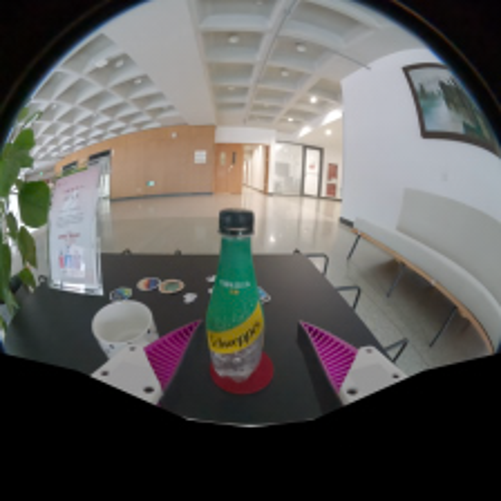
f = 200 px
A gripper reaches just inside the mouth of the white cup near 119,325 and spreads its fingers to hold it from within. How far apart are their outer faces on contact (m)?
about 0.081 m

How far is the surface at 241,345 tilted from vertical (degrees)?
about 1°

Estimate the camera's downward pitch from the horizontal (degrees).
about 20°

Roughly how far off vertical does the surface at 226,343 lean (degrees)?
about 1°

